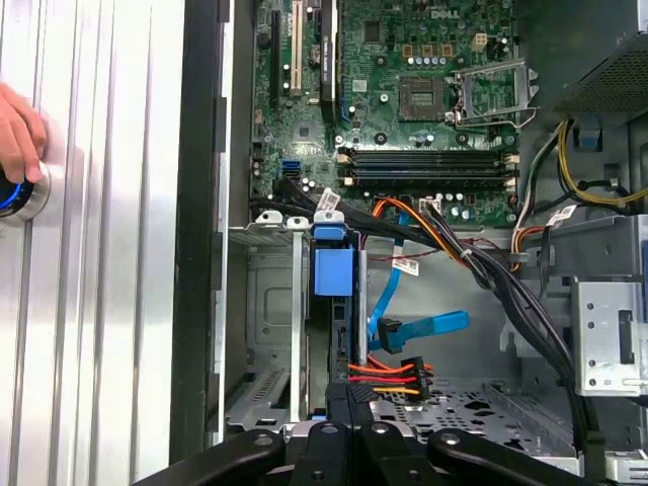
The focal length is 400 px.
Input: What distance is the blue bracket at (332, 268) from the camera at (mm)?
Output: 227 mm.
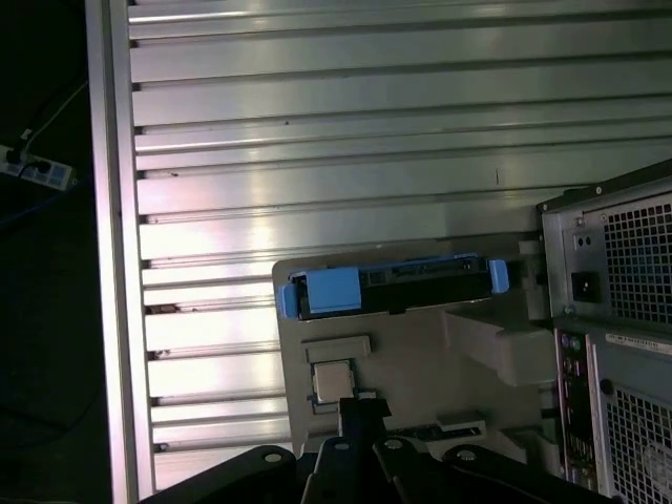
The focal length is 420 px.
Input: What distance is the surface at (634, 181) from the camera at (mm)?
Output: 254 mm.
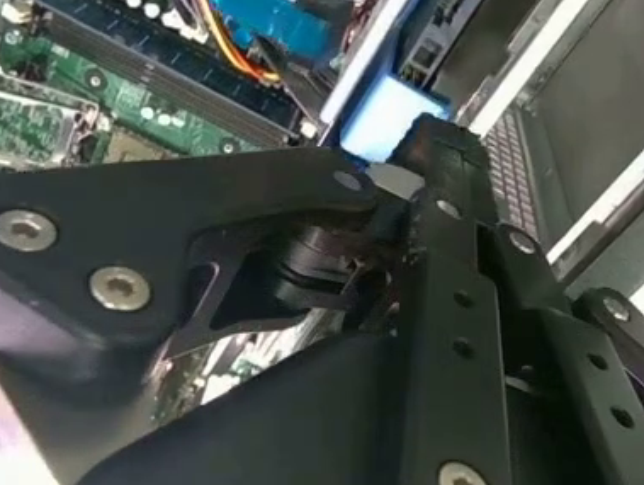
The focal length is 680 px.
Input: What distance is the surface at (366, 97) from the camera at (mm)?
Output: 191 mm.
